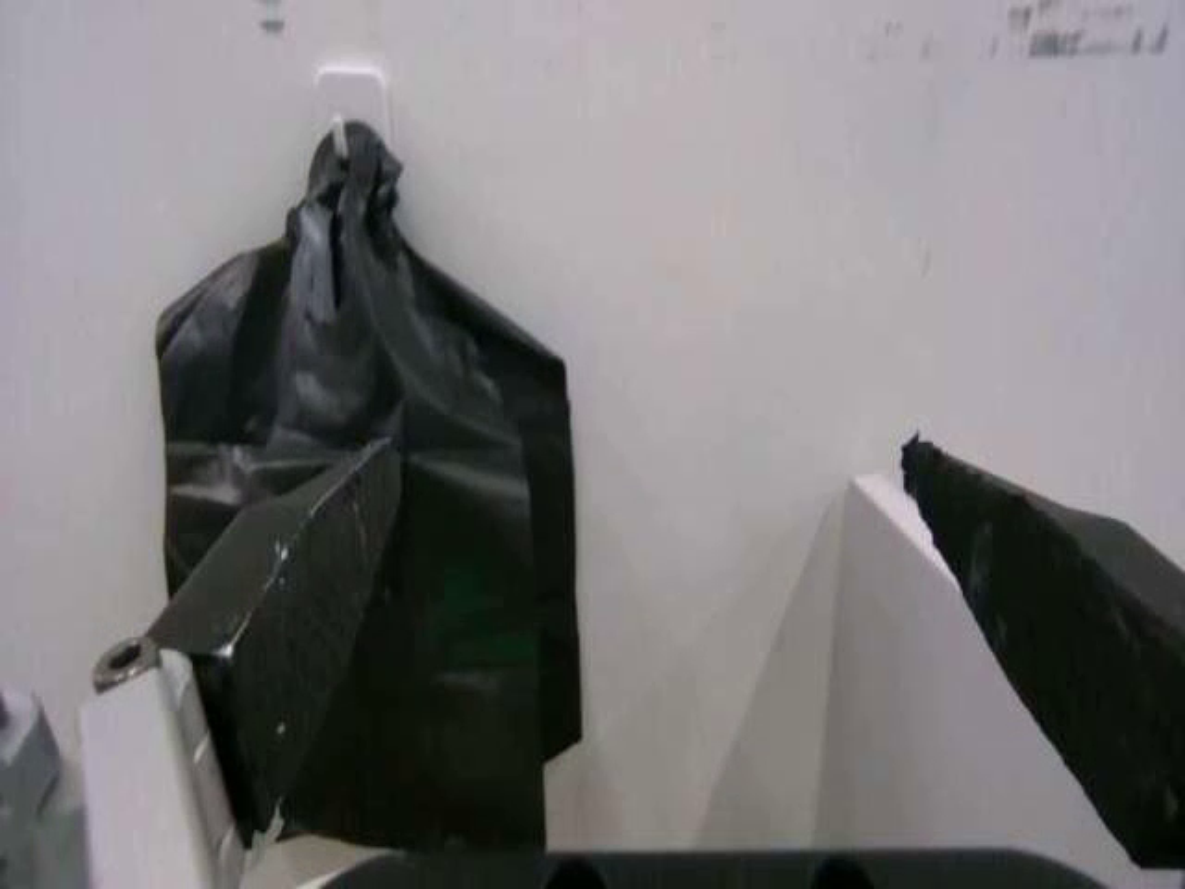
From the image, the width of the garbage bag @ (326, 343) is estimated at 297 millimeters.
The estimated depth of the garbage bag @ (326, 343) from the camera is 393 millimeters.
